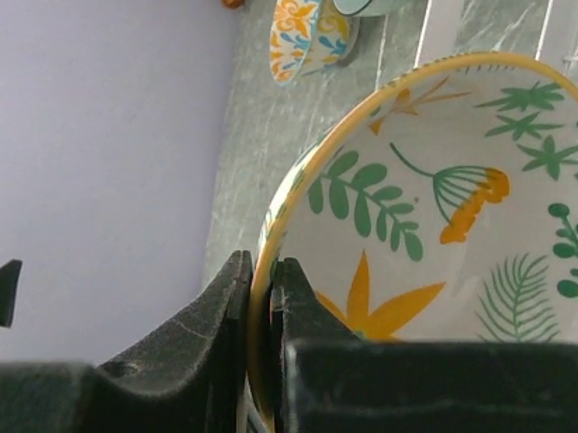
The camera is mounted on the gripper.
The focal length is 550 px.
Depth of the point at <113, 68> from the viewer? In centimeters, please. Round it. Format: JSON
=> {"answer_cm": 87}
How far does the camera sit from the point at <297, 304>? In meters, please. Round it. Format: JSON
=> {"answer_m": 0.10}
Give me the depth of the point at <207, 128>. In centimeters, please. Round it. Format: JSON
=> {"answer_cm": 93}
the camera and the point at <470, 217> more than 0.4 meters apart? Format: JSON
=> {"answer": false}
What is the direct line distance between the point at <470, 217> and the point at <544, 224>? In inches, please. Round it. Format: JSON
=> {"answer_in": 1}
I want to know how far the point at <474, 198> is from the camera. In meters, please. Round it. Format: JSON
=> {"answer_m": 0.18}
